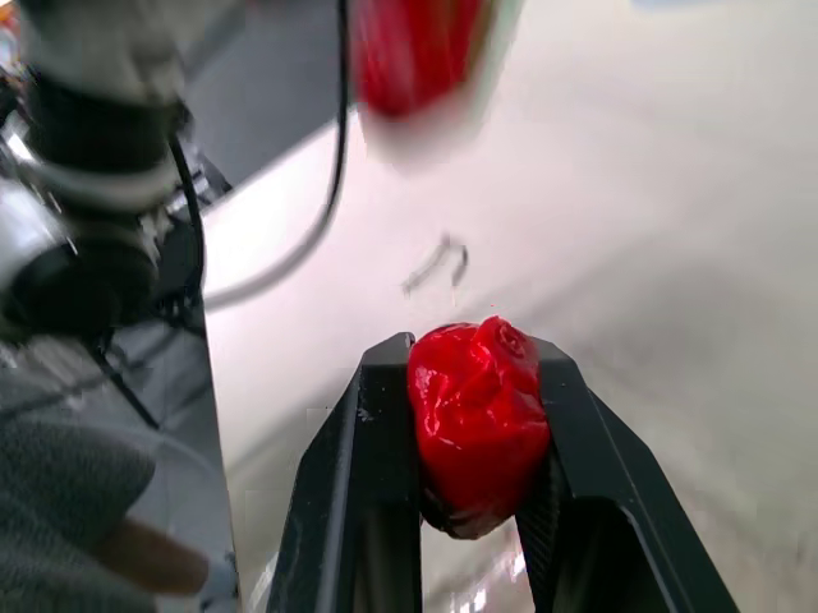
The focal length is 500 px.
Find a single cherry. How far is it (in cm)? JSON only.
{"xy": [477, 415], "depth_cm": 6.3}
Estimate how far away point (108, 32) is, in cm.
18.2
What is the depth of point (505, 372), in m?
0.07
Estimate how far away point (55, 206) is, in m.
0.22
